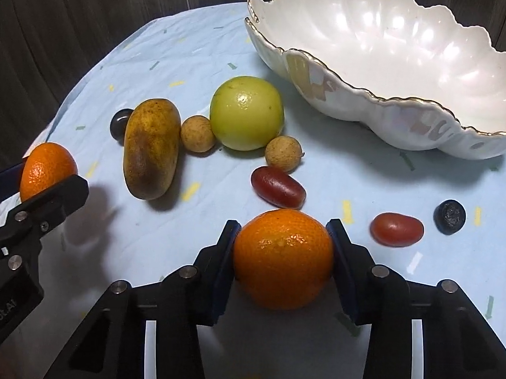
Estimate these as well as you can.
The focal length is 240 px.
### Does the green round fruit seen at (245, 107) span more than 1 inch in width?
Yes

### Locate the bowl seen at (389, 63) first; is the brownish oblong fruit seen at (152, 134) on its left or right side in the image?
left

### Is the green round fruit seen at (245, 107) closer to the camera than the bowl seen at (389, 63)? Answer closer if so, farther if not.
closer

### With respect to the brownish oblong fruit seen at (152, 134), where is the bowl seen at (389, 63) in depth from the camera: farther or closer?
farther

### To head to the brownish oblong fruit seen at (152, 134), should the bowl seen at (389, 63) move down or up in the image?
down

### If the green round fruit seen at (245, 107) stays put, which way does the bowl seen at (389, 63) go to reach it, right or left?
left

